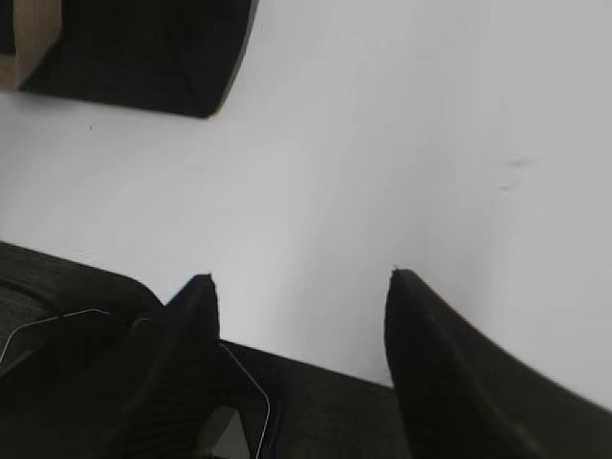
From where this photo was taken, how far away is pixel (513, 129) (m)? Leave out the unit.
Answer:
0.367
Order pixel (128, 73) and pixel (156, 339) by distance to the camera: which is closest?
Answer:
pixel (156, 339)
What is the distance between the camera and pixel (122, 219) (m)? Leave out the unit.
Answer:
0.357
Identify whichever of pixel (496, 224) and pixel (433, 348) lies farther from the camera.
Answer:
pixel (496, 224)
Distance between pixel (156, 339) and pixel (513, 129) please
Give it in m. Leave out the unit.
Answer:
0.349
Pixel (382, 134) — depth (m)? Leave out the unit.
Answer:
0.368
